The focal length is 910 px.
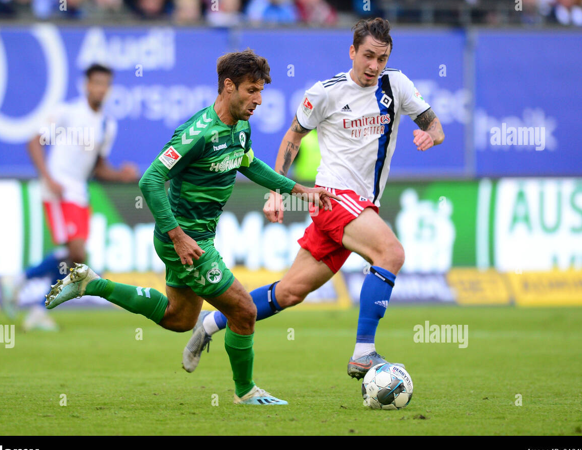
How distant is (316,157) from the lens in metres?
16.1

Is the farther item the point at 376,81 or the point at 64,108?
the point at 64,108

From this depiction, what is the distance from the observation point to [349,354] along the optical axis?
30.4 ft

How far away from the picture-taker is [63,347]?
382 inches

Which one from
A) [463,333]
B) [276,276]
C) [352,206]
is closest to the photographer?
[352,206]

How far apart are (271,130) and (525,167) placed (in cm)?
468

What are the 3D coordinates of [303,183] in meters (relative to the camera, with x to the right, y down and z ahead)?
(0.19, -0.61, 13.31)

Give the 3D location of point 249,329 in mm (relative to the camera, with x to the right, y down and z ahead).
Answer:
(-275, 692, 6081)

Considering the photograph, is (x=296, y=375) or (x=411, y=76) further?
(x=411, y=76)

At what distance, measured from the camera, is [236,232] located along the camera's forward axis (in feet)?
42.7

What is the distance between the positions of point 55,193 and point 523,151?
878 cm

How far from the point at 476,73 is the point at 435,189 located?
3.83 metres

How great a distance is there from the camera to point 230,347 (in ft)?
19.8

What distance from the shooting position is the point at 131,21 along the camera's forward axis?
15742mm

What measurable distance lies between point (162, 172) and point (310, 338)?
5.25 m

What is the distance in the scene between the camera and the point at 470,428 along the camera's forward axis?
5037 millimetres

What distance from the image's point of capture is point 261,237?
42.9ft

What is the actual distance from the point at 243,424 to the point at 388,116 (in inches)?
111

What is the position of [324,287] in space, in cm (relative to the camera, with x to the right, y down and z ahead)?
(49, 91, 1332)

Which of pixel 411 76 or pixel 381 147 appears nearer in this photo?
pixel 381 147

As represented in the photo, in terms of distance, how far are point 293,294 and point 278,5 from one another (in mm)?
11131

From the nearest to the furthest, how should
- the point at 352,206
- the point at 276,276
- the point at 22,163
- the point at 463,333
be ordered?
the point at 352,206 → the point at 463,333 → the point at 276,276 → the point at 22,163

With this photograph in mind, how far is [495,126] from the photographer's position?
54.0ft
